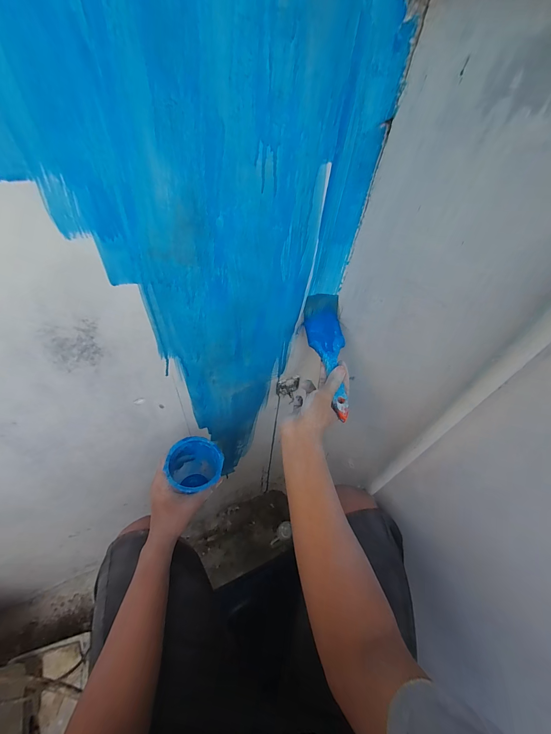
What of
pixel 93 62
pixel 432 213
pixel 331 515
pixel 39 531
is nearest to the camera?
pixel 93 62

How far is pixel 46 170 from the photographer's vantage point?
233 millimetres

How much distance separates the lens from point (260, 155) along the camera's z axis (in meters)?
0.289

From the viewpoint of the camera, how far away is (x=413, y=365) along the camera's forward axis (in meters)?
0.380

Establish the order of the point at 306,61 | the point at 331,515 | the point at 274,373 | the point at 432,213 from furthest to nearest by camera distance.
1. the point at 274,373
2. the point at 331,515
3. the point at 432,213
4. the point at 306,61

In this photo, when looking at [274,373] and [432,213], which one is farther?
[274,373]

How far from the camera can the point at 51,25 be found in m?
0.185

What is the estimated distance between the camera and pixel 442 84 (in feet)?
0.854

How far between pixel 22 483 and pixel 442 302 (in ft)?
2.319

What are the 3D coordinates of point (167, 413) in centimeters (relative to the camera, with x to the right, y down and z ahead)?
(-19.7, 8.5, 53.6)

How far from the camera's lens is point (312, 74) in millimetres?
258

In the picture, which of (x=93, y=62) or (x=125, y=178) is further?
(x=125, y=178)

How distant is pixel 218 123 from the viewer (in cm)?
25.7

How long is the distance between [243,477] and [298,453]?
0.698m

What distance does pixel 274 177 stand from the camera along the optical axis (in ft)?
1.020

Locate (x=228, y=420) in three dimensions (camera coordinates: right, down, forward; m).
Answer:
(-0.105, 0.119, 0.651)

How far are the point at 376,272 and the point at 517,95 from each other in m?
0.203

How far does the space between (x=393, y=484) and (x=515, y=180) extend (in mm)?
463

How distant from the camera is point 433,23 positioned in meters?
0.253

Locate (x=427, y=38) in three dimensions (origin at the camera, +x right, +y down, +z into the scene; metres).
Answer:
(0.135, -0.292, 0.261)

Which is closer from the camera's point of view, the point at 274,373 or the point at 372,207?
the point at 372,207

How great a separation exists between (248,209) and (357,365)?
0.297 m

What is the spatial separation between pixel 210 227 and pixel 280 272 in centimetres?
11.8
